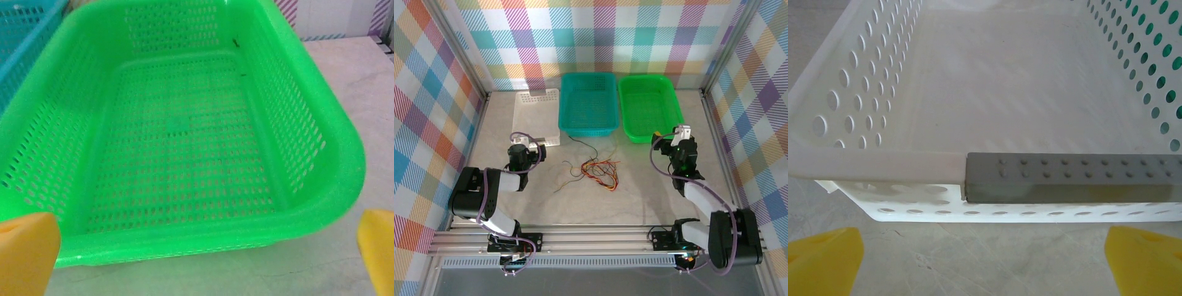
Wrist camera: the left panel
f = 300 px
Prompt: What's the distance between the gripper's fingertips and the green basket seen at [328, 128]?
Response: 147 millimeters

